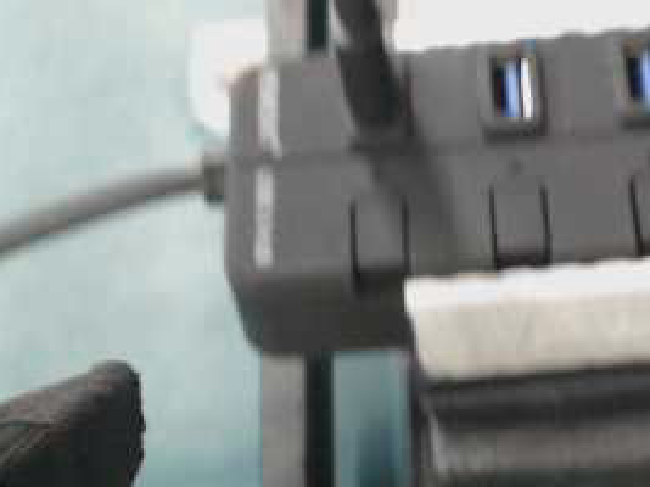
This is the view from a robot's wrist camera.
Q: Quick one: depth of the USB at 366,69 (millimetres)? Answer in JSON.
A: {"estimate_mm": 233}
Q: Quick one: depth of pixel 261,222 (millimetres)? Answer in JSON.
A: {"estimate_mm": 237}
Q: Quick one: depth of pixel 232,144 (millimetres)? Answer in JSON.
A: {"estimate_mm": 247}
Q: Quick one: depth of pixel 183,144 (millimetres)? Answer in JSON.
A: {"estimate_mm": 322}
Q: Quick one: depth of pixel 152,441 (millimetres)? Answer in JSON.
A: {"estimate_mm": 283}
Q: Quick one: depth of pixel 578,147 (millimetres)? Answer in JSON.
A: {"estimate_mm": 236}
